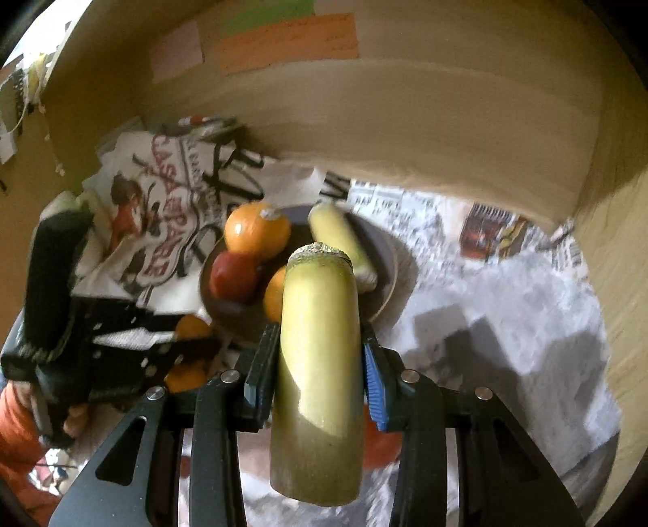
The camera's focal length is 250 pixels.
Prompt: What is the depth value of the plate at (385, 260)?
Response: 23.5 cm

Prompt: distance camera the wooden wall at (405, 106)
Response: 23.2 cm

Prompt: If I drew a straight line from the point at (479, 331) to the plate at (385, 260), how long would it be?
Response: 11.3 cm

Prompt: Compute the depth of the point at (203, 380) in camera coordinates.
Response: 16.5 cm

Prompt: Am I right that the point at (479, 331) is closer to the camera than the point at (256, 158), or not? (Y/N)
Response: Y

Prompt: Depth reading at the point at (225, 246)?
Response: 27.0 cm

